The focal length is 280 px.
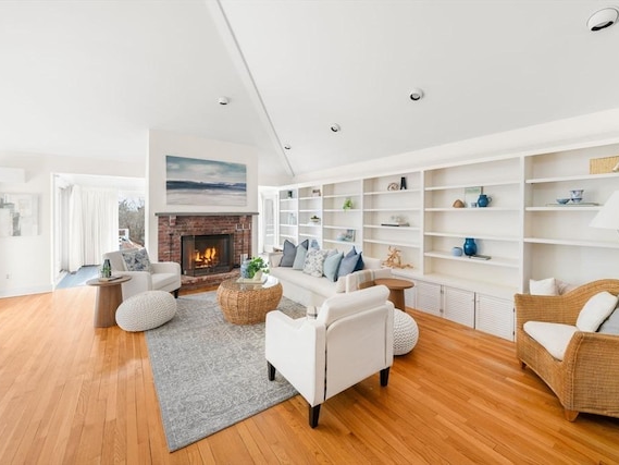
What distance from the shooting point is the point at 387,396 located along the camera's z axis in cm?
225

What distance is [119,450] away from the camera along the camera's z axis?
1.77 metres

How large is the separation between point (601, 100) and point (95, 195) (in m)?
10.0

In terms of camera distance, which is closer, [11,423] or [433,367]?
[11,423]

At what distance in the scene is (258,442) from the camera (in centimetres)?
182

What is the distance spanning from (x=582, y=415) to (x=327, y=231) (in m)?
4.97

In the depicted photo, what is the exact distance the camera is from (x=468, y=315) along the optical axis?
361 cm

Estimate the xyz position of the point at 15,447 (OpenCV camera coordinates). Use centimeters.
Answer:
(-181, 133, 181)

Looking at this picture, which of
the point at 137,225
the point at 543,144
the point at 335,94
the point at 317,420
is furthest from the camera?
the point at 137,225

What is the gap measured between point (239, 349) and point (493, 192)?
3.80 meters

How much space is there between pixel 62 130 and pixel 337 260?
16.3 ft

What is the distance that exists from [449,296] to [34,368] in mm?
4640

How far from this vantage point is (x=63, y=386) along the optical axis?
96.6 inches

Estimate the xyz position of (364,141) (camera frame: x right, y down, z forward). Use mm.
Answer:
(1003, -1638, 5030)

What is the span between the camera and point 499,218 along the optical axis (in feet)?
12.3

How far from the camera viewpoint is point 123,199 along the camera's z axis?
8243mm

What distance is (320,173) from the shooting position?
689 centimetres

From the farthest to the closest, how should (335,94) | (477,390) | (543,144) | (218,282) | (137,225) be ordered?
(137,225)
(218,282)
(335,94)
(543,144)
(477,390)

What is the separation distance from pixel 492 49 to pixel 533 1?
0.49 m

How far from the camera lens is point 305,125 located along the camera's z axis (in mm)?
5227

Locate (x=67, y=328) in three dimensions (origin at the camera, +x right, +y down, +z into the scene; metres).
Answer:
(-3.04, 1.21, 3.68)

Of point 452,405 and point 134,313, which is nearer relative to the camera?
point 452,405

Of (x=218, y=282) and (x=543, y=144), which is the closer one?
(x=543, y=144)
